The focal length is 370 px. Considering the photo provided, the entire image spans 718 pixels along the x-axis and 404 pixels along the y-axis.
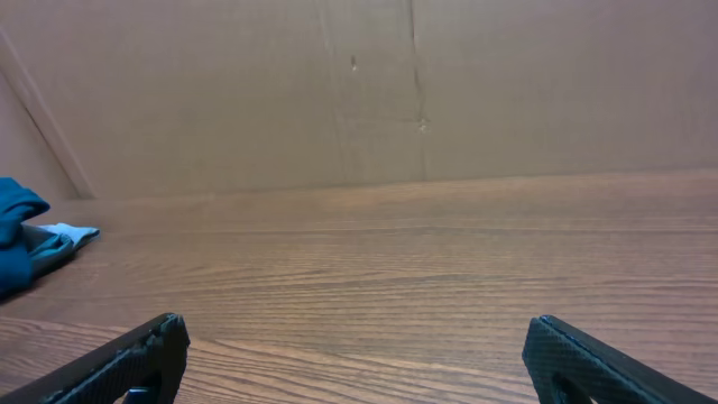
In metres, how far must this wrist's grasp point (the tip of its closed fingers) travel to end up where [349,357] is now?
0.250

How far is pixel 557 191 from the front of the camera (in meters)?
0.521

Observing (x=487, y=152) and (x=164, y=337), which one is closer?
(x=164, y=337)

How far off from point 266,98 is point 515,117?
1.378ft

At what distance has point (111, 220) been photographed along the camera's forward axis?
0.746 meters

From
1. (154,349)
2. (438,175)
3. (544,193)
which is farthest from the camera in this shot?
(438,175)

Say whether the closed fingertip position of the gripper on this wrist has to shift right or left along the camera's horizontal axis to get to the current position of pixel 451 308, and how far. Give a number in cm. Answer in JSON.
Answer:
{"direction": "right", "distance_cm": 9.4}

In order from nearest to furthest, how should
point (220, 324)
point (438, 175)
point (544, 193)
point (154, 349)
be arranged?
point (154, 349) → point (220, 324) → point (544, 193) → point (438, 175)

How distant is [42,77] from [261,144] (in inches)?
20.55

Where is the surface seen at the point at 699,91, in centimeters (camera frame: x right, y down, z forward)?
(45.7, -14.5, 48.0)

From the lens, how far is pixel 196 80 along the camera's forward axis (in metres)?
0.674

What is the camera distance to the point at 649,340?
283 millimetres

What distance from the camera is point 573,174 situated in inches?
21.97

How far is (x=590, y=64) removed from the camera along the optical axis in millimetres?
499

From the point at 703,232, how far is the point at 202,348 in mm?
538

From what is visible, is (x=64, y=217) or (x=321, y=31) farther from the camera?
(x=64, y=217)

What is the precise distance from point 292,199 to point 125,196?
0.480 metres

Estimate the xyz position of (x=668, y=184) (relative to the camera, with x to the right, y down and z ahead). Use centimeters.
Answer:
(42.0, -2.1, 48.5)

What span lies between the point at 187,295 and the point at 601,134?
0.618 m

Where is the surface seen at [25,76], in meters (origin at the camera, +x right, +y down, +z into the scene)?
(-0.716, -0.268, 0.782)

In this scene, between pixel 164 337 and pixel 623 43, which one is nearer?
pixel 164 337

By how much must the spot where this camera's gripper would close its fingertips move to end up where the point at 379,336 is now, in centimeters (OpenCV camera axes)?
(2.3, 9.1, 24.3)

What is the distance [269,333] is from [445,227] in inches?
10.27

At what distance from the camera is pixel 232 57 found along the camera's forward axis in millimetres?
636

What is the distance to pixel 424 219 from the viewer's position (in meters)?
0.519

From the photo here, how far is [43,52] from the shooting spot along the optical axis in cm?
74.1

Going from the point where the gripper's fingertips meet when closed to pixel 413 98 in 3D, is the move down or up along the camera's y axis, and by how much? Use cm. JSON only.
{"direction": "up", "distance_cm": 19.9}
